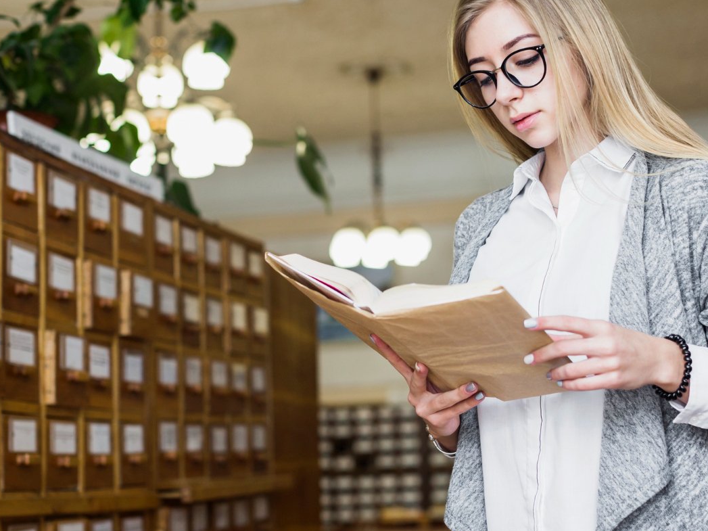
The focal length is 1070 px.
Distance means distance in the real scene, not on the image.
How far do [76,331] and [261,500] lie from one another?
4.65 ft

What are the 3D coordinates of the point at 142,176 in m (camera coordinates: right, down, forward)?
(-0.59, -0.25, 3.00)

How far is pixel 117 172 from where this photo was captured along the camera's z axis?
286cm

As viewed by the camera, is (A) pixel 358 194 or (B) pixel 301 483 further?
(A) pixel 358 194

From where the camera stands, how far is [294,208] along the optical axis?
8.63 meters

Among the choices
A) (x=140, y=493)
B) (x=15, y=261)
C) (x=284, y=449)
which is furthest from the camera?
(x=284, y=449)

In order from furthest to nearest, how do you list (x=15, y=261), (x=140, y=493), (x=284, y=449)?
1. (x=284, y=449)
2. (x=140, y=493)
3. (x=15, y=261)

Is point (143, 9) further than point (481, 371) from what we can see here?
Yes

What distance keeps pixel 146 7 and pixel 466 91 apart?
159cm

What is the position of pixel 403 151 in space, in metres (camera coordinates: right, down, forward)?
(0.38, -0.89, 8.30)

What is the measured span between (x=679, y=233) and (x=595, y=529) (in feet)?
1.17

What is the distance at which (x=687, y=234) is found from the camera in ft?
4.14

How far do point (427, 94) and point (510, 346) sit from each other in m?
6.13

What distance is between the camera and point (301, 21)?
5.89 meters

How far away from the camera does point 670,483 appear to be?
121 cm

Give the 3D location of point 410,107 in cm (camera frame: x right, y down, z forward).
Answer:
(40, -110, 746)

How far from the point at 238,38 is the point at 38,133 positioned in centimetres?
378

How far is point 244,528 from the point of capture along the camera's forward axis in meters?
3.61

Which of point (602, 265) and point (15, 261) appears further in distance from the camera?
point (15, 261)

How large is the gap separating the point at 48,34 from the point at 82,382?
0.96m

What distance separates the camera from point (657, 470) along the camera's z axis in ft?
3.92

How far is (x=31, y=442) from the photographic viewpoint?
7.73 ft

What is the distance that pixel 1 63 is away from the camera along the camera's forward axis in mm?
2723
